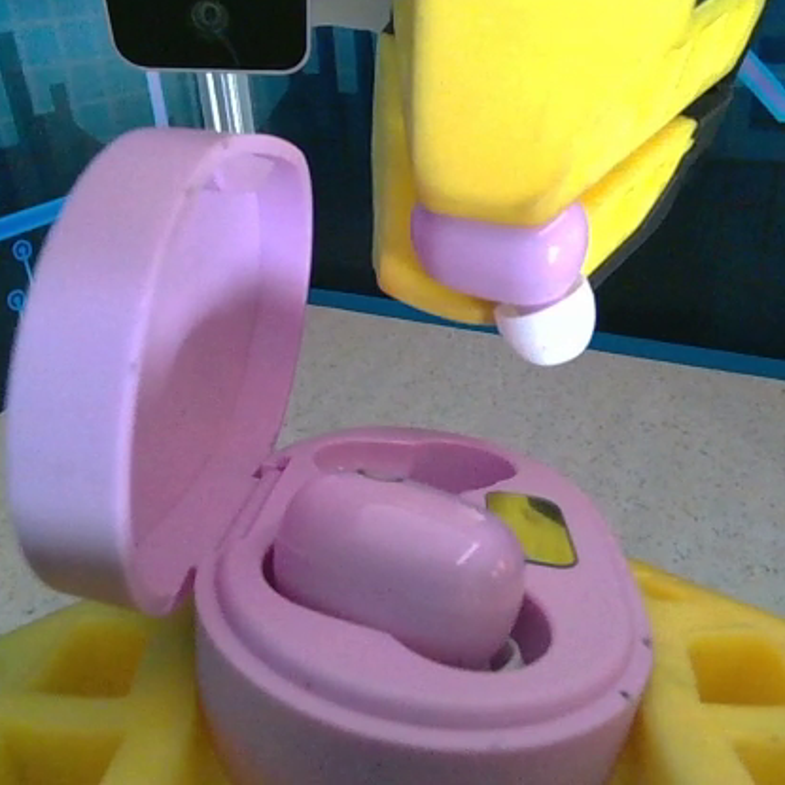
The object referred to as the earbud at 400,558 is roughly 2.3 centimeters long.
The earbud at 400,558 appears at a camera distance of 6.4 centimeters.
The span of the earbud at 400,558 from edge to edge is 1.4 centimeters.
